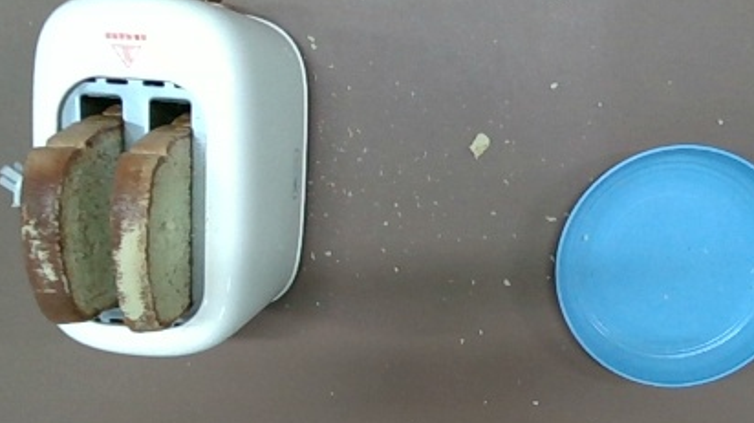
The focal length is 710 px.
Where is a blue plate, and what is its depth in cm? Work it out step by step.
Position in the image: (679, 262)
Edge pixels: (679, 147), (679, 385)
Size in the image = 385 - 147 = 238 px
Real size: about 19.5 cm
Distance from the camera = focal length * real size / size in the image = 710 * 19.5 / 238 = 58.2 cm
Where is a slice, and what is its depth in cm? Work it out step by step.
Position in the image: (70, 173)
Edge pixels: (66, 323), (73, 125)
Size in the image = sqrt((73 - 66)^2 + (323 - 125)^2) = 198 px
Real size: about 10.8 cm
Distance from the camera = focal length * real size / size in the image = 710 * 10.8 / 198 = 38.7 cm
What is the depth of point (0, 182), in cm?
57.0
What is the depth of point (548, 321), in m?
0.599
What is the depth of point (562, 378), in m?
0.608
